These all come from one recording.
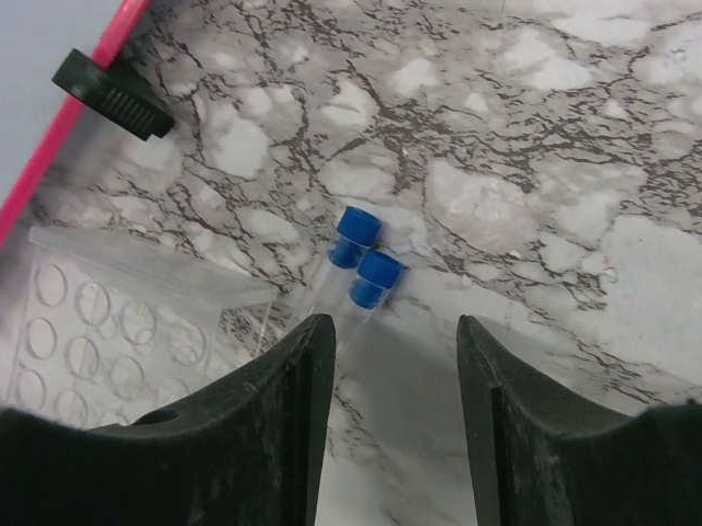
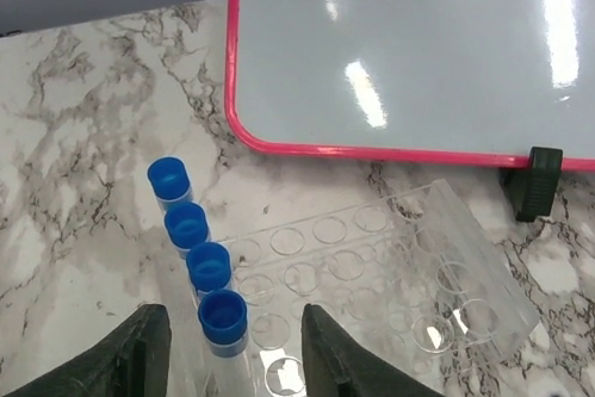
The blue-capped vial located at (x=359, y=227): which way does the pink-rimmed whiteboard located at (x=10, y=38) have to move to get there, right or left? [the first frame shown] right
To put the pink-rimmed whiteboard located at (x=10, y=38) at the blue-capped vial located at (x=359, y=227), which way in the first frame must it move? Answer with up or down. down
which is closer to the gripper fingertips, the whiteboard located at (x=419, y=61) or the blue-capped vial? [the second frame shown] blue-capped vial
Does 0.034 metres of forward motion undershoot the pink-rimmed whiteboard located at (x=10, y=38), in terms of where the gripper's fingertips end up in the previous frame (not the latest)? yes
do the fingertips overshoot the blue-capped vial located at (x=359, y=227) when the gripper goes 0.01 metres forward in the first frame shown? no
